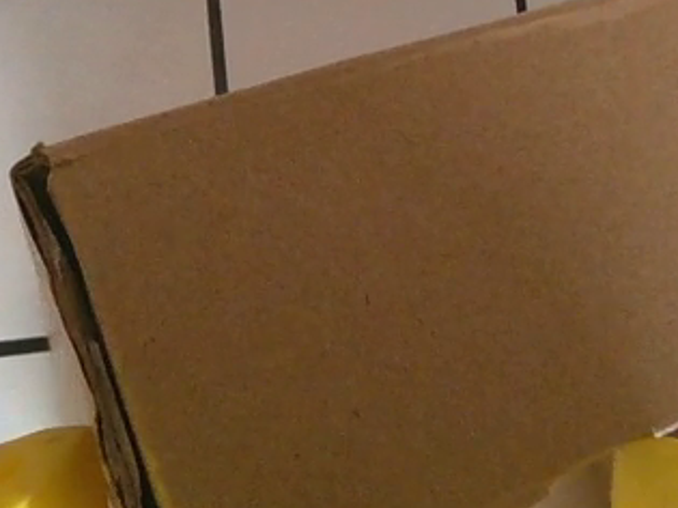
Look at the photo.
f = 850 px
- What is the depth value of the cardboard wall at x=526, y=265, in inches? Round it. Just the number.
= 4
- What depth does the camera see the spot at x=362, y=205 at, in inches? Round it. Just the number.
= 3
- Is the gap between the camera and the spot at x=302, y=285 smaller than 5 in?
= yes
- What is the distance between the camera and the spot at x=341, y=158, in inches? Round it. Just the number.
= 3
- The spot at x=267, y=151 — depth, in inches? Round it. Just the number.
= 3
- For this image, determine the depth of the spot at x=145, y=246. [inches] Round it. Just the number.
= 3
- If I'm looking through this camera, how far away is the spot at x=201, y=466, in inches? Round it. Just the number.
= 3
